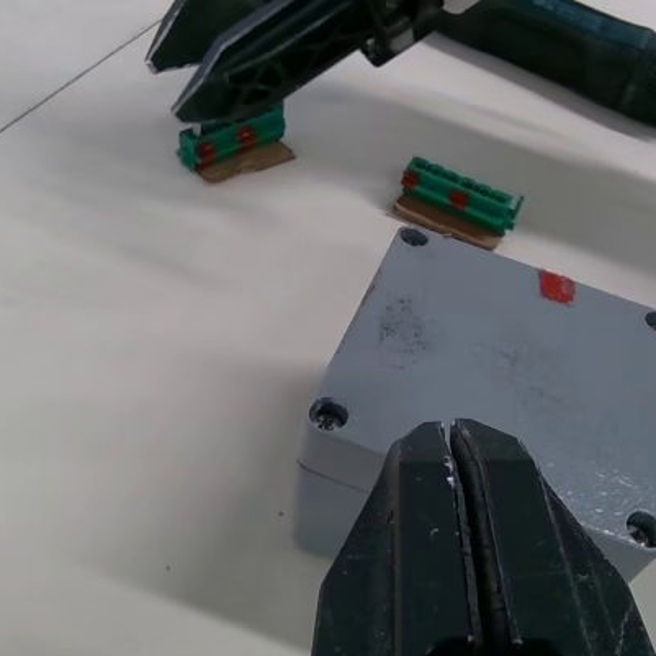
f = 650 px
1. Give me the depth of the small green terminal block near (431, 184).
about 25.0 centimetres
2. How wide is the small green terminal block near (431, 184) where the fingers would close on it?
about 1.5 centimetres
